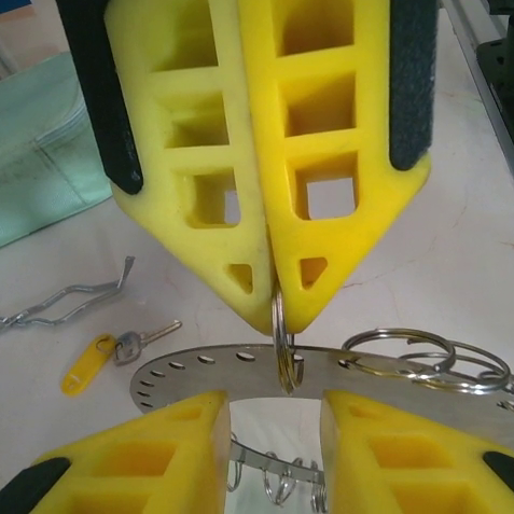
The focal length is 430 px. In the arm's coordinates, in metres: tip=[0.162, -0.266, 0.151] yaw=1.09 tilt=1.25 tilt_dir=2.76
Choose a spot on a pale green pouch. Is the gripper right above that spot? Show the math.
Pale green pouch: at (12, 164)
Where the gripper would land: below the image
Gap right in the image ≈ -0.267 m
Gap up in the image ≈ 0.295 m
Image right, in the arm's axes = (cos(yaw), sin(yaw)) = (cos(1.09), sin(1.09)) = (0.462, 0.887)
Image up, in the arm's axes = (-sin(yaw), cos(yaw)) = (-0.887, 0.462)
Move = gap right · image right + gap up · image up = -0.267 · (0.462, 0.887) + 0.295 · (-0.887, 0.462) = (-0.385, -0.101) m
New position = tip + move = (0.162, -0.266) + (-0.385, -0.101) = (-0.223, -0.367) m
Length of the move = √((-0.385)² + (-0.101)²) = 0.398 m
Lined up (within 0.02 m)? 0.398 ≥ 0.02, so no
